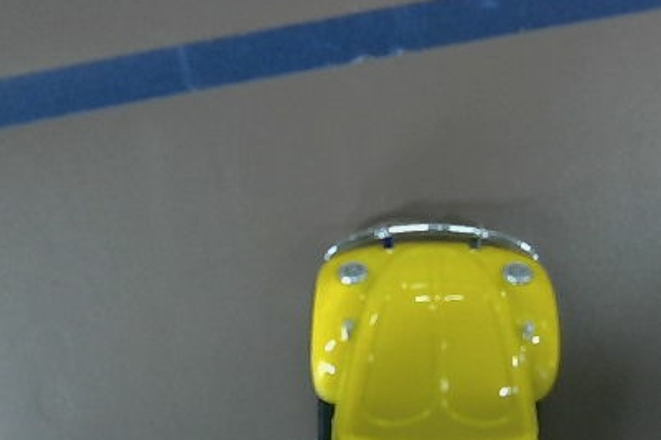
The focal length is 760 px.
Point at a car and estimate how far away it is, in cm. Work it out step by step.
Pixel: (435, 313)
Endpoints: (333, 416), (536, 416)
Span in pixels = 536 - 333 = 203 px
Actual span ≈ 3.7 cm
Distance = focal length * actual span / span in pixels = 760 * 3.7 / 203 = 13.9 cm
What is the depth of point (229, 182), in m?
0.165
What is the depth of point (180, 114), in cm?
16.4
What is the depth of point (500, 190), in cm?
16.7
